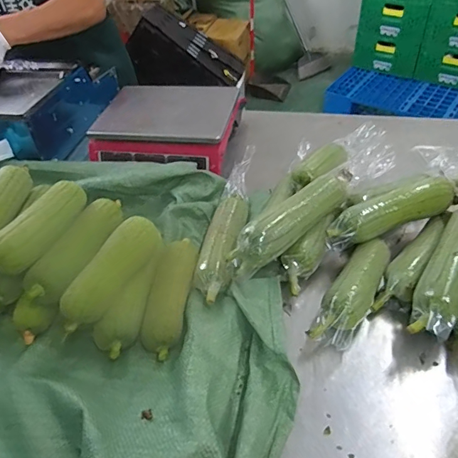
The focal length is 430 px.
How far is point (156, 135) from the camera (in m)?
0.937
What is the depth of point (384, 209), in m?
0.690
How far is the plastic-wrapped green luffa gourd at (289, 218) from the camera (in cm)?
70.4
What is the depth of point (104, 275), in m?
0.607
